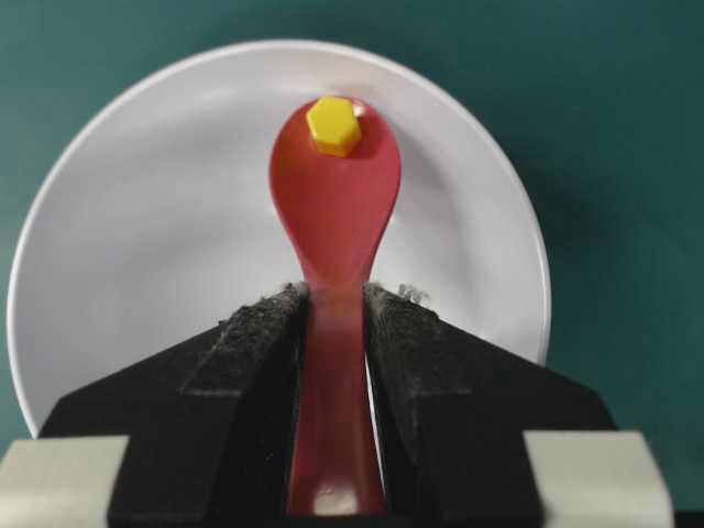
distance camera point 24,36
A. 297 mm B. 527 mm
A. 297 mm
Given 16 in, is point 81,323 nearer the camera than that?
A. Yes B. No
A. Yes
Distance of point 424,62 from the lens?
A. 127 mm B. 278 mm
B. 278 mm
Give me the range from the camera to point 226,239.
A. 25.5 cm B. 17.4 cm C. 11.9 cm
A. 25.5 cm
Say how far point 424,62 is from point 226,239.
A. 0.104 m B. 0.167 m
A. 0.104 m
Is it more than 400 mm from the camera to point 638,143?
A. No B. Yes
A. No
